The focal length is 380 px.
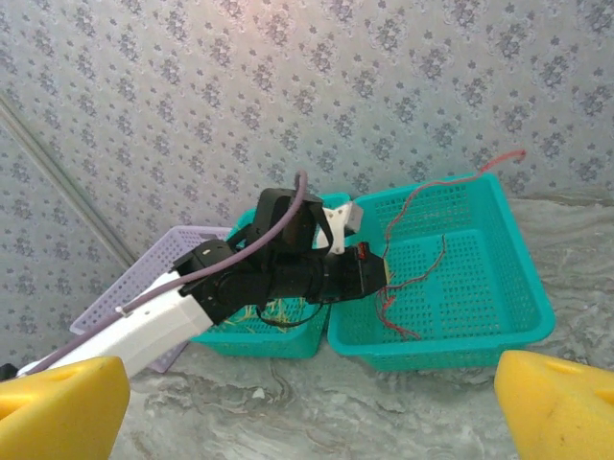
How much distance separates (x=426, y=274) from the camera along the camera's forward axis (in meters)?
0.647

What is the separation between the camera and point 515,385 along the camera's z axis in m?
0.087

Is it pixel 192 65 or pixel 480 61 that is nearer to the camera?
pixel 480 61

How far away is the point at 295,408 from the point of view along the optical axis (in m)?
0.543

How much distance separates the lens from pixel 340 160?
0.761 meters

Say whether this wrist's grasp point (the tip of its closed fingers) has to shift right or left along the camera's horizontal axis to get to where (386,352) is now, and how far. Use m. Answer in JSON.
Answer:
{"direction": "right", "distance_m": 0.092}

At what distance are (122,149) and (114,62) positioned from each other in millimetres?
199

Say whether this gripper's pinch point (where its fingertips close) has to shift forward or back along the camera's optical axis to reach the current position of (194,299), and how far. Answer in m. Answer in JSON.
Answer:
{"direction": "forward", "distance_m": 0.266}

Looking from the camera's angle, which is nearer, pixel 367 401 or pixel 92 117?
pixel 367 401

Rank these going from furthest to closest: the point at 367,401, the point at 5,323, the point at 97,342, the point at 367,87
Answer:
1. the point at 5,323
2. the point at 367,87
3. the point at 367,401
4. the point at 97,342

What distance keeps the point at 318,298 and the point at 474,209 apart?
1.253ft

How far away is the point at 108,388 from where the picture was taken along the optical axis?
87 mm

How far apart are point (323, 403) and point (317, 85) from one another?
529mm

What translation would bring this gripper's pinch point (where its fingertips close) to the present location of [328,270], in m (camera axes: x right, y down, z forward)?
(0.023, 0.013, 0.355)

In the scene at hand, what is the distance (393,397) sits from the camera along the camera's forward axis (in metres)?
0.505

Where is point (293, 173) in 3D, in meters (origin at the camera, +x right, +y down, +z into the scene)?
(-0.032, -0.121, 0.801)

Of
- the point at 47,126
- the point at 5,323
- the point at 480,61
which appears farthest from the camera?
the point at 47,126

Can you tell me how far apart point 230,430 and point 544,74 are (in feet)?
2.407

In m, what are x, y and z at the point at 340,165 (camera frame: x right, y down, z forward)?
(0.065, -0.133, 0.767)

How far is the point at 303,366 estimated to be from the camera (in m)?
0.596

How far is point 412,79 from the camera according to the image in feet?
2.077

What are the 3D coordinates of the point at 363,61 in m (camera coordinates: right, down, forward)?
(0.093, -0.286, 0.633)

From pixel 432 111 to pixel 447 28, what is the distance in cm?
13.4

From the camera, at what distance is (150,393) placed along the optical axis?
0.664m

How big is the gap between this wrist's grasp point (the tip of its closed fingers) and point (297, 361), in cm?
54.4

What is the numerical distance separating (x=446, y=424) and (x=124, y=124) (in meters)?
0.822

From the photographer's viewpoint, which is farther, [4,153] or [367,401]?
[4,153]
